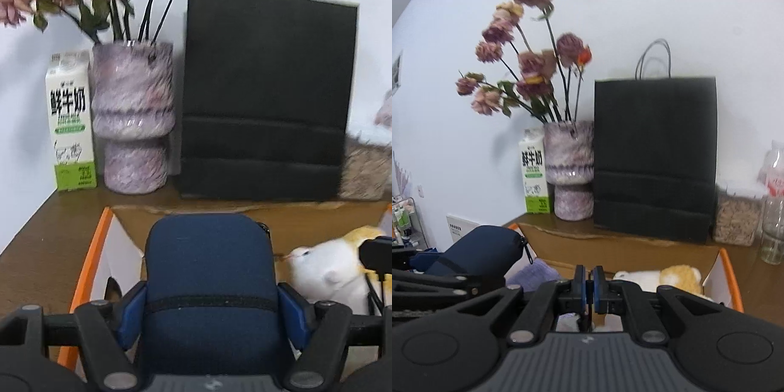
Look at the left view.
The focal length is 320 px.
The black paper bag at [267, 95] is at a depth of 44 centimetres.
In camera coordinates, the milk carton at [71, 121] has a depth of 48 centimetres.
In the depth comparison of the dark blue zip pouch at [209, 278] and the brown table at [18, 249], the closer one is the dark blue zip pouch.
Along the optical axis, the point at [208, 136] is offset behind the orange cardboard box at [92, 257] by 23 centimetres.
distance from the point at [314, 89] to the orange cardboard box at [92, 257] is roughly 38 centimetres
